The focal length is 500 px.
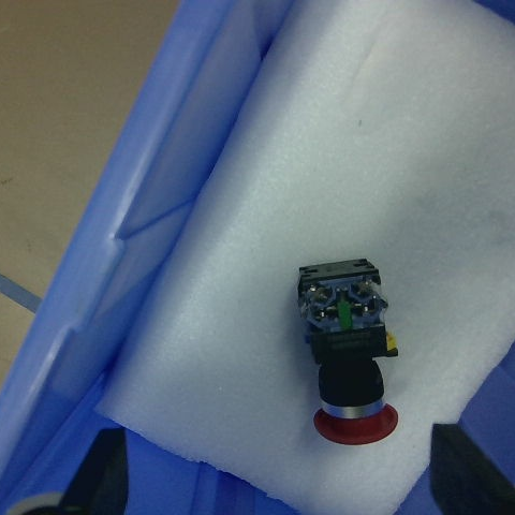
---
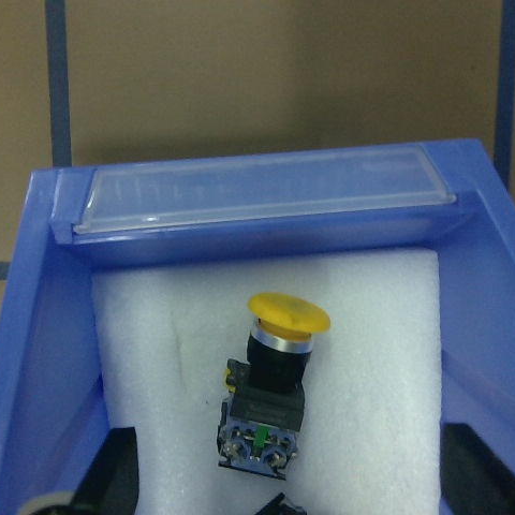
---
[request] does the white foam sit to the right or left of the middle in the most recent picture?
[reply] left
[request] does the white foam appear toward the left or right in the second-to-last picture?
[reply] right
